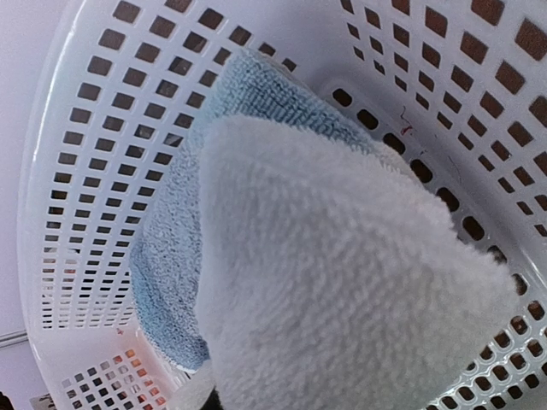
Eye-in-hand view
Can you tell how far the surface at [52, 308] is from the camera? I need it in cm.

15.9

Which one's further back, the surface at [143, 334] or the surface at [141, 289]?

surface at [143, 334]

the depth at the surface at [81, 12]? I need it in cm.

6.7

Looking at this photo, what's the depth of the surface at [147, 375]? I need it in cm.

21.3

